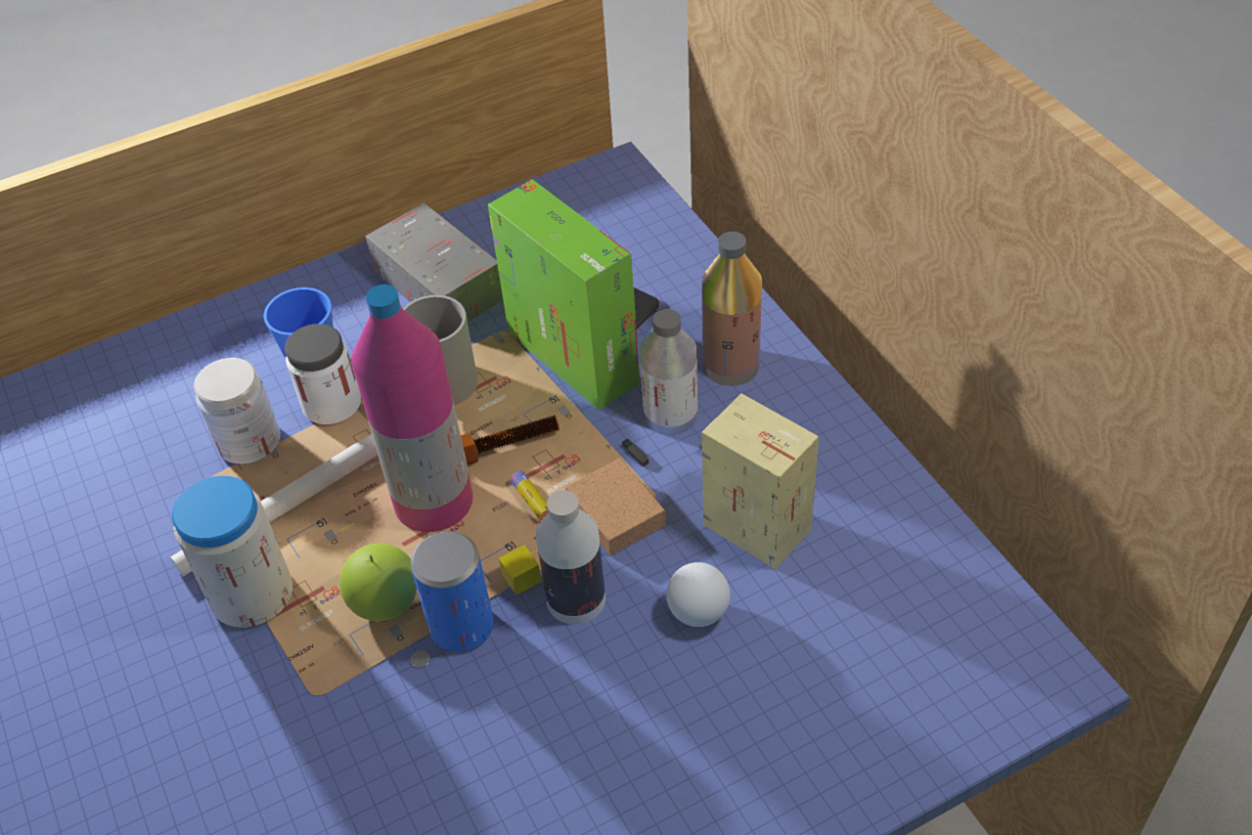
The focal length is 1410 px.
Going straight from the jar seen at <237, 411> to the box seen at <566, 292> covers 1.3 feet.
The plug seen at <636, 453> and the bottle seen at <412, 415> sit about 1.0 feet from each other.
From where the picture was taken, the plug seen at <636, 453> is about 5.1 feet away.
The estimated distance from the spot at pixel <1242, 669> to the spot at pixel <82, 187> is 6.0 feet.
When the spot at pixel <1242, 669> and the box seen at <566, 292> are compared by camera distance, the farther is the spot at pixel <1242, 669>.
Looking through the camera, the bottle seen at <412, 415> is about 4.5 feet away.
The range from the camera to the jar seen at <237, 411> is 5.0 feet.
